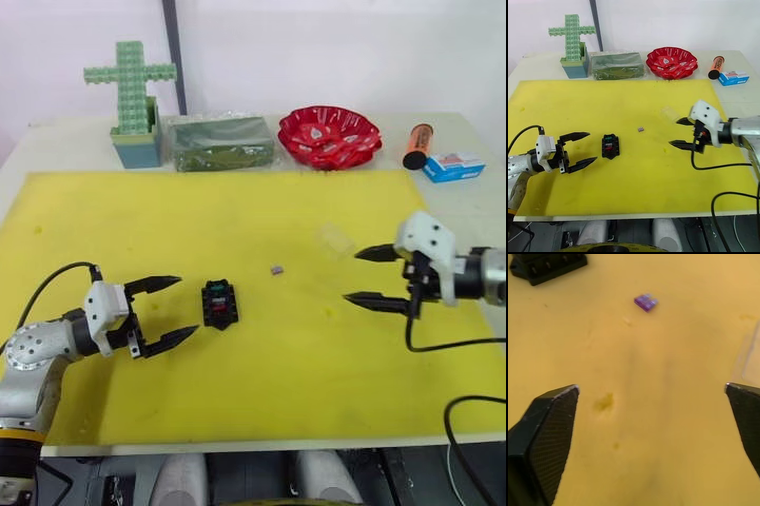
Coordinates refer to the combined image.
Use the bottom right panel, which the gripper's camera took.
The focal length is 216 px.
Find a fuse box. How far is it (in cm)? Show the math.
Location: (548, 260)
Endpoints: (510, 264), (586, 264)
Span in the image = 586 - 510 = 76 px
Physical span ~ 7.6 cm
Distance from the camera = focal length * physical span / span in the image = 216 * 7.6 / 76 = 21.6 cm
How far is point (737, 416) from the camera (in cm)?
9.4
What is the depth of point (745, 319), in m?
0.21
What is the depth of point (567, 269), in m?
0.22
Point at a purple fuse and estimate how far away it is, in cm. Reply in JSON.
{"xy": [645, 302], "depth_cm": 20.9}
